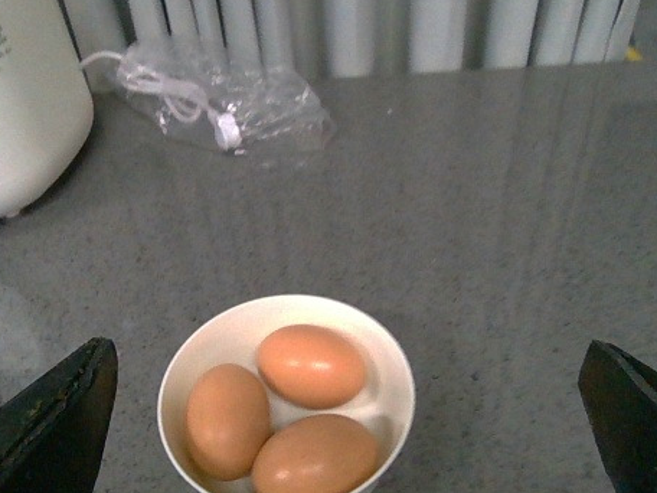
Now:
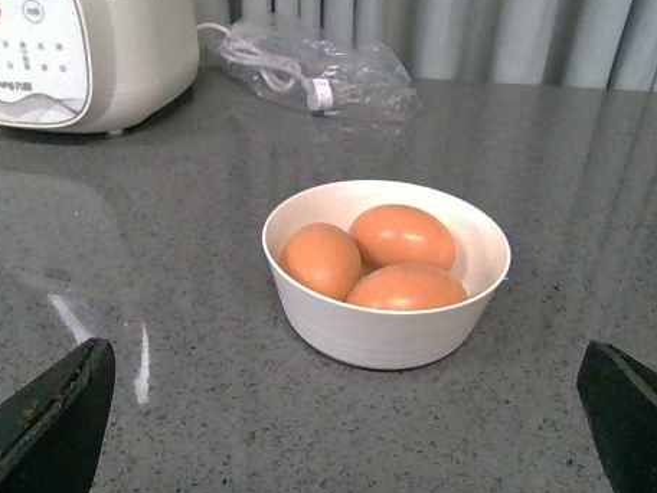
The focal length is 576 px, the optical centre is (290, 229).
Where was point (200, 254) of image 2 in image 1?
hidden
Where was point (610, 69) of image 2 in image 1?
[529, 44]
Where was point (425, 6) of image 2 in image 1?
[330, 1]
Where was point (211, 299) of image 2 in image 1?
[122, 452]
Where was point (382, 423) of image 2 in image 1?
out of view
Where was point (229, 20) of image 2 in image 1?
[123, 41]
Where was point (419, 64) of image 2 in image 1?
[334, 59]
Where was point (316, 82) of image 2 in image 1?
[220, 122]
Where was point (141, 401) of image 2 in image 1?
out of view
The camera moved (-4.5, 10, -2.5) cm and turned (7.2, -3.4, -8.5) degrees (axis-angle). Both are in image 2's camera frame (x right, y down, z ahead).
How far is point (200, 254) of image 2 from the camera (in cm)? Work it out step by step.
Match in image 1: hidden, so can't triangulate
Depth ≈ 34.2 cm
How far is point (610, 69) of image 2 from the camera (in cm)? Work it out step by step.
Match in image 1: (529, 44)
Lens distortion: small
With the camera's turn undone = (529, 44) rotated by (-7.2, 3.4, 8.5) degrees = (582, 156)
Disparity in y = 156 - 69 = 87 px
Pixels from centre = 156 - 229 = -73 px
Depth = (focal length · move down - pixels from centre · move ahead) / disparity = (576 · 10 - (-73) · (-2.5)) / 87 = (5760 - 182.5) / 87 = 5577.5 / 87 = 64.1 cm
